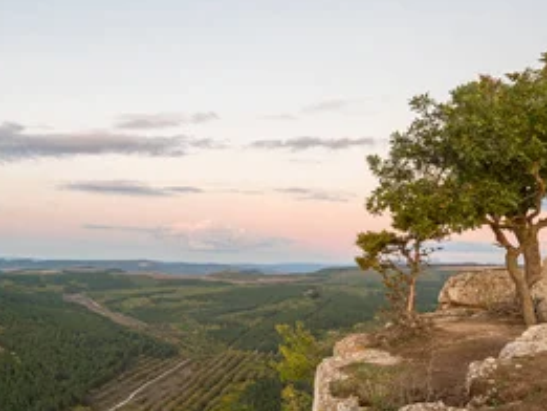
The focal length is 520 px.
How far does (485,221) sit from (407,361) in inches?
228

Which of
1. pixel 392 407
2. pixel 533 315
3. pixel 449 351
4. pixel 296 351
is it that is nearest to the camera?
pixel 392 407

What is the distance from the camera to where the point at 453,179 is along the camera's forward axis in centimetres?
1993

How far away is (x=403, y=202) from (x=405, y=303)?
146 inches

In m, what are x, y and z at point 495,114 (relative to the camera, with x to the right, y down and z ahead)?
(6.43, -2.70, 18.50)

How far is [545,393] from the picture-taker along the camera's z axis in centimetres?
1239

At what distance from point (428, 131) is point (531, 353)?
8.36m

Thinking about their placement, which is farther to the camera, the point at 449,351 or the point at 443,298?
the point at 443,298

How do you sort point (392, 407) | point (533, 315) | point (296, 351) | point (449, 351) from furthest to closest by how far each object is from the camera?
point (296, 351)
point (533, 315)
point (449, 351)
point (392, 407)

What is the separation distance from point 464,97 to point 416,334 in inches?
323

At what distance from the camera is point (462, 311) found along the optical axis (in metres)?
27.0

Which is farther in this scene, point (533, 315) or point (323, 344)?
point (323, 344)

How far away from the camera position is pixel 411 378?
14824 millimetres

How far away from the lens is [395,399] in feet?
45.1

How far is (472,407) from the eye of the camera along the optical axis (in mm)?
12258

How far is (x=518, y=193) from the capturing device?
19803mm

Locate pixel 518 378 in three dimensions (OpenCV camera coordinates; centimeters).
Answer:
(528, 400, 1332)

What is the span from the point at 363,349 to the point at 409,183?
600 centimetres

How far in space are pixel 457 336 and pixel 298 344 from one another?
33.0 feet

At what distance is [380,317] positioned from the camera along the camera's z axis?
2169 centimetres

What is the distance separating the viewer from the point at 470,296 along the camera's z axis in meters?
28.1

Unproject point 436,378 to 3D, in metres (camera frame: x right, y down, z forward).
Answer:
(4.10, 4.70, 15.14)

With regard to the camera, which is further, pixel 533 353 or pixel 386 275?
pixel 386 275
